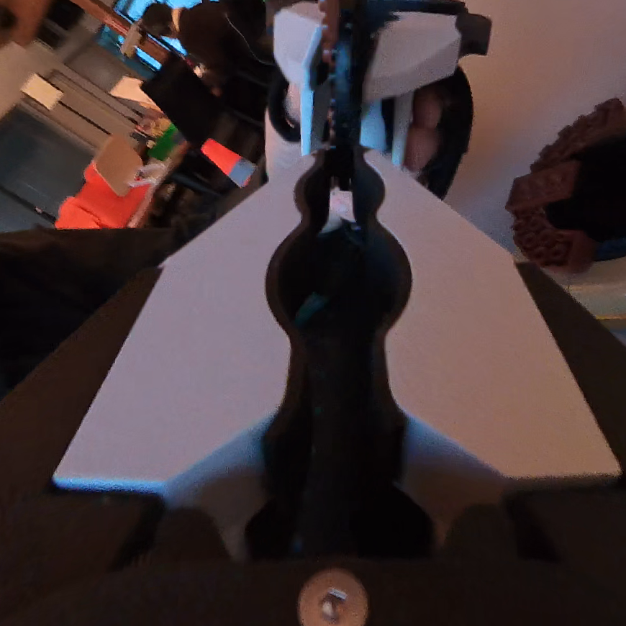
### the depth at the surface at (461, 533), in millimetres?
63 mm from the camera.

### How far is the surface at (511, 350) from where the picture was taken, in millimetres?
About 81 mm.

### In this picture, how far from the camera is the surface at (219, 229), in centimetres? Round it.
I'd say 10 cm.

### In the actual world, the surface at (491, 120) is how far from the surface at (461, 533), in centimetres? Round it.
Somewhere around 34 cm.

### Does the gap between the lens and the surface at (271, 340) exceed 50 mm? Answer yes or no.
yes

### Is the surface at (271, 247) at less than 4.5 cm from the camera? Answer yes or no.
no

